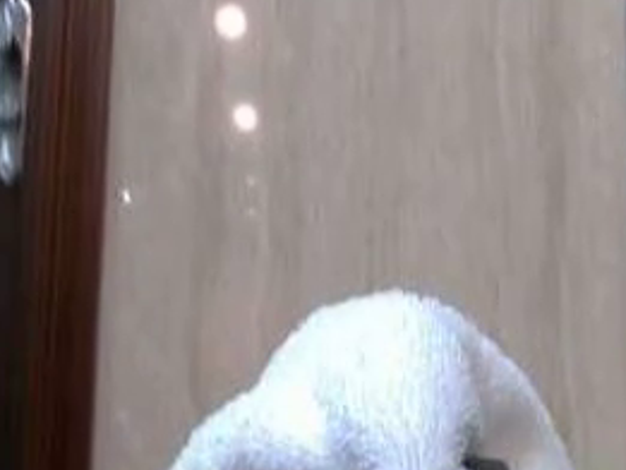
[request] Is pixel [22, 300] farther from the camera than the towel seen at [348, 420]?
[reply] yes
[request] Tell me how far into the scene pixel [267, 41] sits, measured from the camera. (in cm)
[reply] ~76.1cm
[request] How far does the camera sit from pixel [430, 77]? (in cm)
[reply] ~76.6cm
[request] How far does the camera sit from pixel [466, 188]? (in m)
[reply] ~0.752m
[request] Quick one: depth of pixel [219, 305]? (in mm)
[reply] ~720mm
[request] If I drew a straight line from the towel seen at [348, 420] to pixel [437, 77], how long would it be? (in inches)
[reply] ~24.4in
